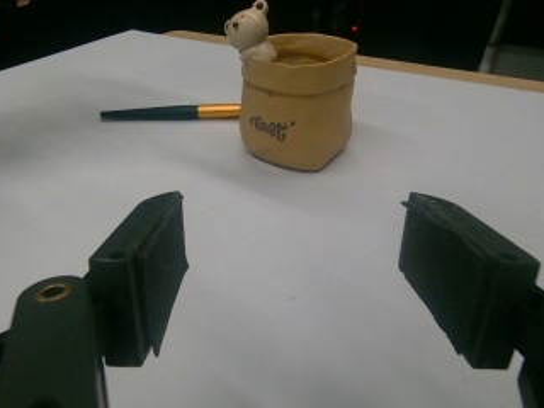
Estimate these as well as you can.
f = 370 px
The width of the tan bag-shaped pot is 7.5 centimeters.
